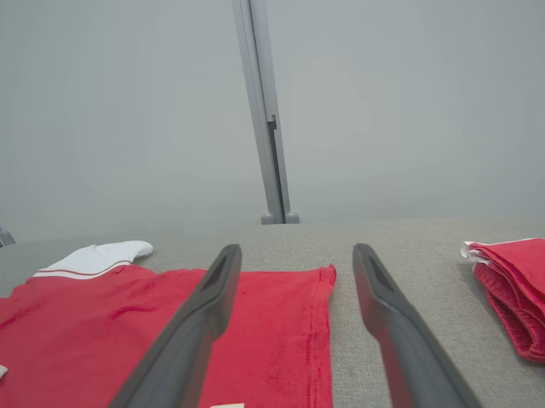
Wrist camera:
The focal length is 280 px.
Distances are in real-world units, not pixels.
Find the distance between the spot at pixel (x=543, y=256) and the spot at pixel (x=423, y=234). A rough figure will do. Spell it out.
Answer: One hundred fifty-five millimetres.
The spot at pixel (x=216, y=69) closer than 1000 millimetres to the lens?
Answer: Yes.
Is the spot at pixel (x=406, y=262) at less than 520 millimetres from the camera?
Answer: Yes.
quick q: the spot at pixel (x=431, y=51) farther from cam than the spot at pixel (x=423, y=234)?
Answer: Yes.
What is the depth value of the spot at pixel (x=181, y=247)? A rough figure will do. Spell it out.
Answer: Four hundred thirty-two millimetres.
In this picture, how far from the camera is the spot at pixel (x=543, y=256)? A rough figure will do. Spell it out.
Answer: Two hundred thirty millimetres.
